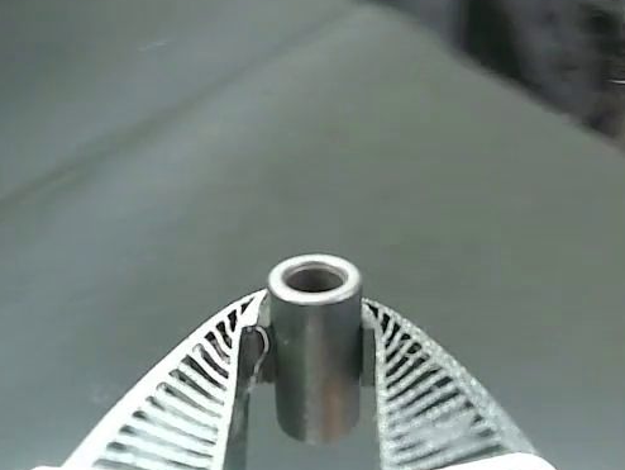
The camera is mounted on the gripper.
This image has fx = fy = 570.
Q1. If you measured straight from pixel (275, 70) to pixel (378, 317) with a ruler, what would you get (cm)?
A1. 29.0

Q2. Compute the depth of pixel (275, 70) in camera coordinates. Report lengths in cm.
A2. 38.1

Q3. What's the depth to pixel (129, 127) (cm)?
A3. 32.7

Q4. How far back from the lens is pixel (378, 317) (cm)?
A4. 12.3

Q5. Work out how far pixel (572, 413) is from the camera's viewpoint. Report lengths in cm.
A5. 25.9

